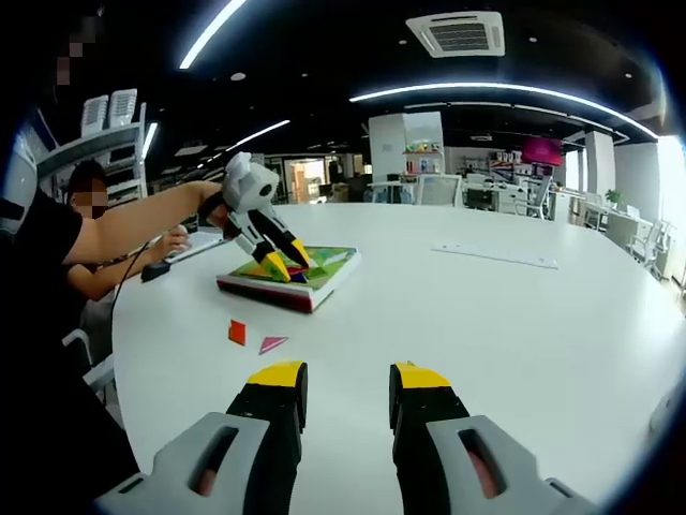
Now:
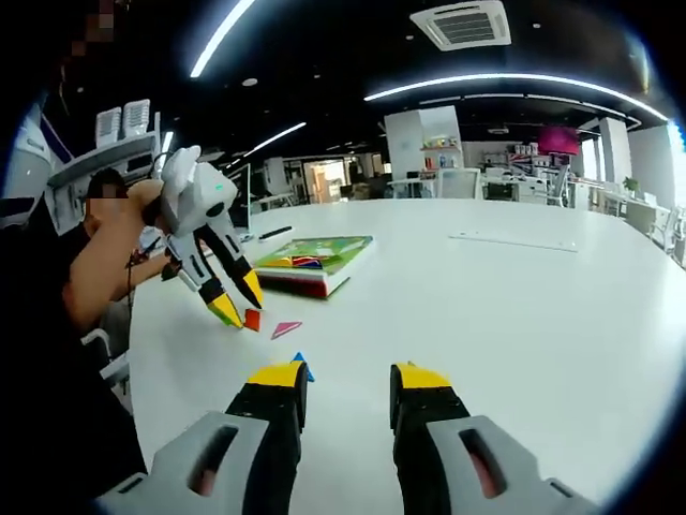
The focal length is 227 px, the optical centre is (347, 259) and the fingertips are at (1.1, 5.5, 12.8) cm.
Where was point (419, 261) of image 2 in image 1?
[403, 276]
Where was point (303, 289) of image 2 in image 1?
[288, 302]
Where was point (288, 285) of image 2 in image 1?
[273, 298]
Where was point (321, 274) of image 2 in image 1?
[306, 289]
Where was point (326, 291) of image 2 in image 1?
[311, 305]
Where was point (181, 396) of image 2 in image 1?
[171, 406]
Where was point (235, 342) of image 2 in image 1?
[221, 356]
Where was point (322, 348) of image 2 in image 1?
[313, 359]
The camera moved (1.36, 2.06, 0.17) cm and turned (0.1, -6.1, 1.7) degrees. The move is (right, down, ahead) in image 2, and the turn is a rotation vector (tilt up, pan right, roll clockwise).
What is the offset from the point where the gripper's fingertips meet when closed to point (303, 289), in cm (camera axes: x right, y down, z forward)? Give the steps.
In image 1: (288, 302)
Lens distortion: too large to triangulate
Depth ≈ 31.7 cm
Right of the camera = (x - centre x) * depth / focal length = (303 - 347) * 31.7 / 227 = -6.1 cm
Down from the camera = (y - centre y) * depth / focal length = (289 - 259) * 31.7 / 227 = 4.2 cm
From the fingertips = (right, down, depth) - fingertips = (-6.1, 4.2, 31.7) - (1.1, 5.5, 12.8) = (-7.2, -1.3, 18.9) cm
If I closed now, would that point be between the fingertips? no
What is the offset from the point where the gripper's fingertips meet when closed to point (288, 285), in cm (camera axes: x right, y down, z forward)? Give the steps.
In image 1: (273, 298)
Lens distortion: small
Without the rotation = (273, 298) rotated by (-0.1, 6.1, -1.7) degrees = (300, 299)
Disparity in y = 299 - 285 = 14 px
Pixels from centre = 299 - 259 = 40 px
Depth = (focal length * move down - pixels from centre * move ahead) / disparity = (227 * 2.06 - 40 * 0.17) / 14 = (467.62 - 6.8) / 14 = 460.82 / 14 = 32.9 cm
Right of the camera ≈ -8.7 cm
Down from the camera ≈ 3.9 cm
From the fingertips = (right, down, depth) - fingertips = (-8.7, 3.9, 32.9) - (1.1, 5.5, 12.8) = (-9.8, -1.6, 20.1) cm
If I closed now, would that point be between the fingertips? no
